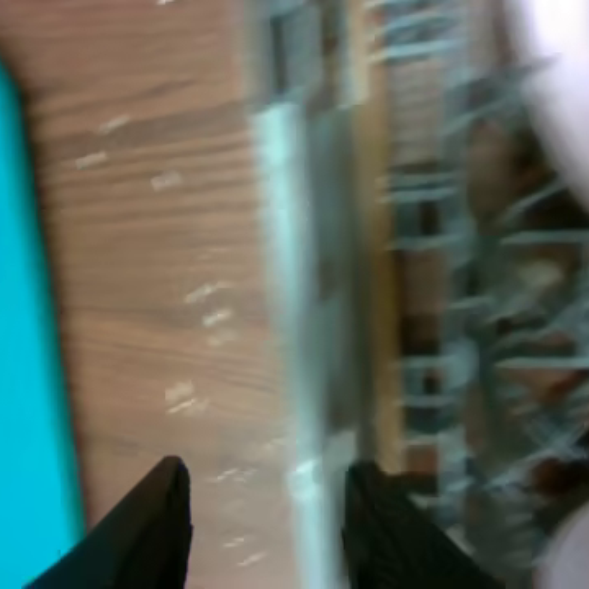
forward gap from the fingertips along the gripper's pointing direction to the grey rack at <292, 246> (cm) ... 5.9
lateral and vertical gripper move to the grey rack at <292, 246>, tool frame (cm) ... right: 0.7 / up: 2.5
